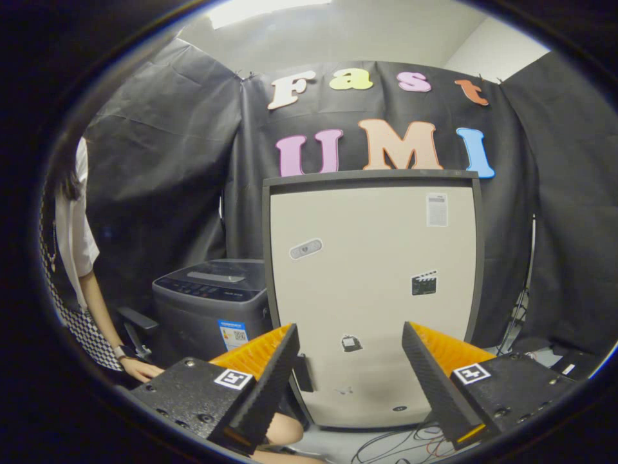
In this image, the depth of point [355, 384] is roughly 288 mm.
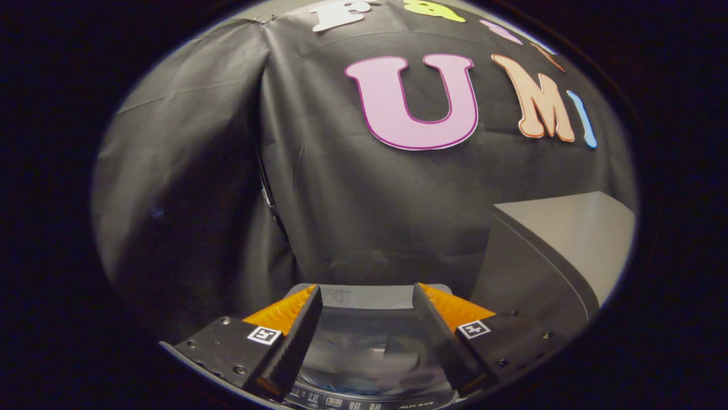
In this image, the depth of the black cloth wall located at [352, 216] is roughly 318 mm.
